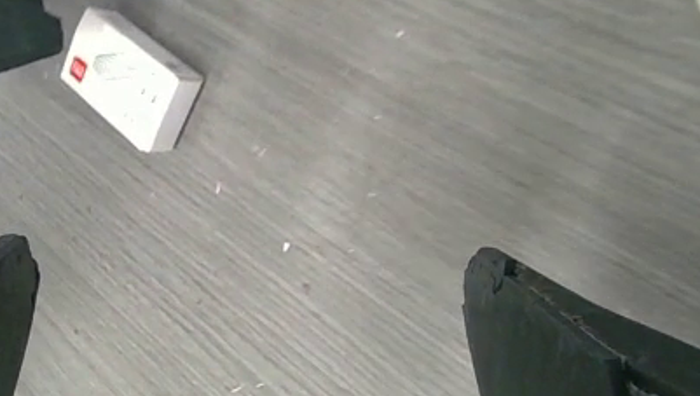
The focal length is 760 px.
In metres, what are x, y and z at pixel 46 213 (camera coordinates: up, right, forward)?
(-0.007, -0.133, 0.316)

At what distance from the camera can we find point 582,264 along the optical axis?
8.01 inches

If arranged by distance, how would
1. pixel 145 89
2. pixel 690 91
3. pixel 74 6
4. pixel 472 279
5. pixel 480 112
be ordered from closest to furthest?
1. pixel 472 279
2. pixel 690 91
3. pixel 480 112
4. pixel 145 89
5. pixel 74 6

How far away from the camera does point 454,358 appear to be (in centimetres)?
22.3

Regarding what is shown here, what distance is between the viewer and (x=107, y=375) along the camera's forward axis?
0.300 meters

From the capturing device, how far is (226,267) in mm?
265

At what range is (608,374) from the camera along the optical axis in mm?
92

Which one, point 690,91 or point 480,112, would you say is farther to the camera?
point 480,112

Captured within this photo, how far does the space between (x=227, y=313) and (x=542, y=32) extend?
140 millimetres

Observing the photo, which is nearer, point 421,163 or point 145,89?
point 421,163

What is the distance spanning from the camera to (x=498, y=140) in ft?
0.698

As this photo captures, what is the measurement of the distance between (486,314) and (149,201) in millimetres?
178

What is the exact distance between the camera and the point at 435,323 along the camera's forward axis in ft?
0.739

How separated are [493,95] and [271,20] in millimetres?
81

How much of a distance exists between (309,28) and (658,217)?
0.116m

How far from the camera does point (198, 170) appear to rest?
0.884 ft

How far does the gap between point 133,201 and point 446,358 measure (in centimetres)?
13.6

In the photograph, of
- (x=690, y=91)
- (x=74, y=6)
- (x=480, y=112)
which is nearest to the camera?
(x=690, y=91)

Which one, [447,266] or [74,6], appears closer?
[447,266]

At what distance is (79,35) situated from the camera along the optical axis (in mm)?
276

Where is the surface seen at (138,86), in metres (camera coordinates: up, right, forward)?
(0.040, -0.076, 0.261)

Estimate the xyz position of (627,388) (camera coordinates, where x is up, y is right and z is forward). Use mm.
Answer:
(-21, 30, 88)
